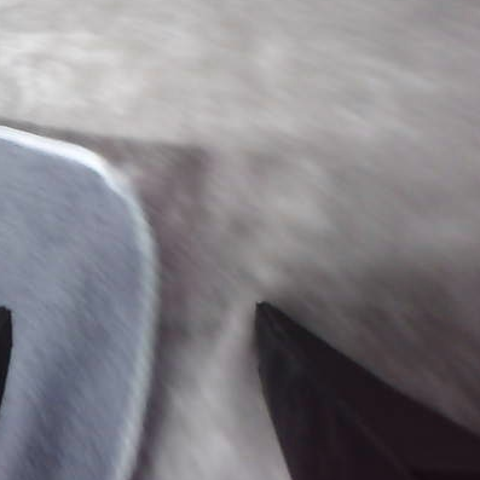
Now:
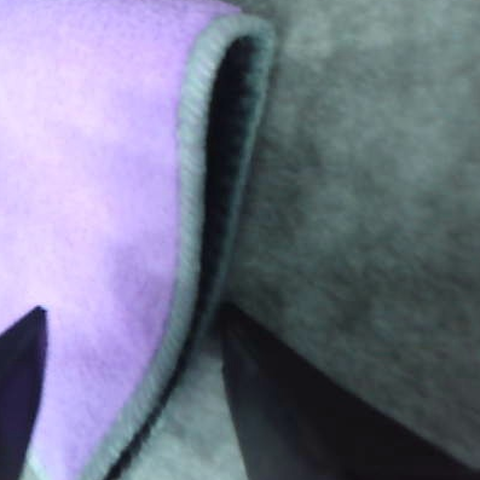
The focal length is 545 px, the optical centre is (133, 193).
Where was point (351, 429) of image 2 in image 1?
on the gripper
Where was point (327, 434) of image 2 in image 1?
on the gripper
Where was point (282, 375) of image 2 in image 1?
on the gripper
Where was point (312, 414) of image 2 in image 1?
on the gripper
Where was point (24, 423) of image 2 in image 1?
on the gripper
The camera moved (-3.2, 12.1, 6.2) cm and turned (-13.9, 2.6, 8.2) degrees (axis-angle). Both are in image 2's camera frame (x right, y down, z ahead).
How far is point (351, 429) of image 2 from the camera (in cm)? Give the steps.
Same point in image 1: it moves with the camera, so can't triangulate
Depth ≈ 7.5 cm
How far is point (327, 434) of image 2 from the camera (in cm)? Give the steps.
Same point in image 1: it moves with the camera, so can't triangulate
Depth ≈ 7.4 cm
